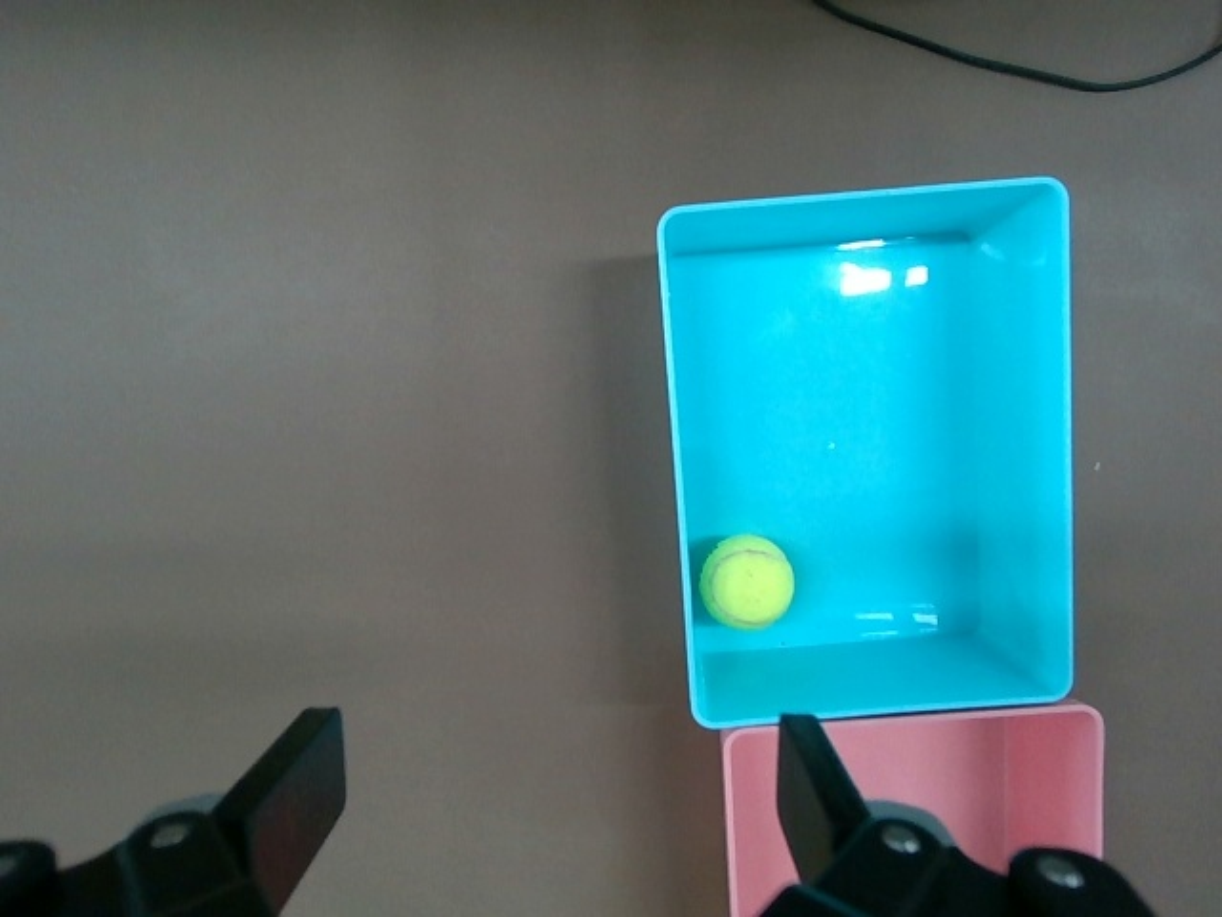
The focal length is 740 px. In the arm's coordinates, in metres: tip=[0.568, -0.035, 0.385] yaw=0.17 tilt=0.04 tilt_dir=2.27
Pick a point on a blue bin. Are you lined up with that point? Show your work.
Blue bin: at (867, 342)
Going straight down, the gripper lands at: (606, 500)
Error right in the image ≈ 0.189 m
Error up in the image ≈ 0.112 m
Image right, in the arm's axes = (cos(yaw), sin(yaw)) = (cos(0.17), sin(0.17)) = (0.986, 0.169)
Image up, in the arm's axes = (-sin(yaw), cos(yaw)) = (-0.169, 0.986)
Move = error right × image right + error up × image up = 0.189 × (0.986, 0.169) + 0.112 × (-0.169, 0.986) = (0.167, 0.142) m
New position = tip + move = (0.568, -0.035) + (0.167, 0.142) = (0.735, 0.107) m
Length of the move = √(0.167² + 0.142²) = 0.219 m
Lined up (within 0.02 m)? 0.219 ≥ 0.02, so no
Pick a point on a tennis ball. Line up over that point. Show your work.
Tennis ball: at (745, 574)
Going straight down, the gripper lands at: (606, 500)
Error right in the image ≈ 0.093 m
Error up in the image ≈ -0.043 m
Image right, in the arm's axes = (cos(yaw), sin(yaw)) = (cos(0.17), sin(0.17)) = (0.986, 0.169)
Image up, in the arm's axes = (-sin(yaw), cos(yaw)) = (-0.169, 0.986)
Move = error right × image right + error up × image up = 0.093 × (0.986, 0.169) + (-0.043) × (-0.169, 0.986) = (0.099, -0.027) m
New position = tip + move = (0.568, -0.035) + (0.099, -0.027) = (0.667, -0.062) m
Length of the move = √(0.099² + (-0.027)²) = 0.103 m
Lined up before the move (within 0.02 m)? 0.103 ≥ 0.02, so no
